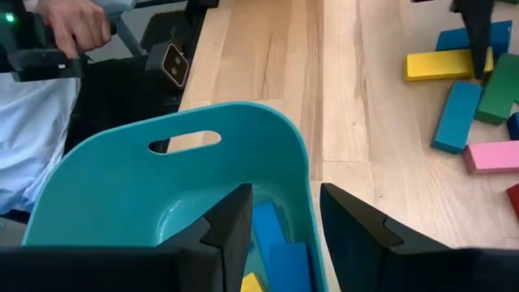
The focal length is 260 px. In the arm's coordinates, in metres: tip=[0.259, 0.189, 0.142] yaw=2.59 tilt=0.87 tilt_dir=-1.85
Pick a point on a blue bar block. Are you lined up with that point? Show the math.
Blue bar block: pixel (449, 141)
Going straight down, the gripper lands at: (313, 227)
Gap right in the image ≈ 0.121 m
Gap up in the image ≈ 0.079 m
Image right, in the arm's axes = (cos(yaw), sin(yaw)) = (cos(2.59), sin(2.59)) = (-0.852, 0.524)
Image up, in the arm's axes = (-sin(yaw), cos(yaw)) = (-0.524, -0.852)
Move = gap right × image right + gap up × image up = 0.121 × (-0.852, 0.524) + 0.079 × (-0.524, -0.852) = (-0.144, -0.004) m
Goal = tip + move = (0.259, 0.189) + (-0.144, -0.004) = (0.115, 0.185) m
Length of the move = √((-0.144)² + (-0.004)²) = 0.144 m
Lined up (within 0.02 m)? 0.144 ≥ 0.02, so no
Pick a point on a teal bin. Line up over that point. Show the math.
Teal bin: pixel (126, 194)
Going straight down, the gripper lands at: (313, 227)
Gap right in the image ≈ -0.160 m
Gap up in the image ≈ 0.034 m
Image right, in the arm's axes = (cos(yaw), sin(yaw)) = (cos(2.59), sin(2.59)) = (-0.852, 0.524)
Image up, in the arm's axes = (-sin(yaw), cos(yaw)) = (-0.524, -0.852)
Move = gap right × image right + gap up × image up = -0.160 × (-0.852, 0.524) + 0.034 × (-0.524, -0.852) = (0.119, -0.113) m
Goal = tip + move = (0.259, 0.189) + (0.119, -0.113) = (0.378, 0.076) m
Length of the move = √(0.119² + (-0.113)²) = 0.164 m
Lined up to begin with (within 0.02 m)? 0.164 ≥ 0.02, so no
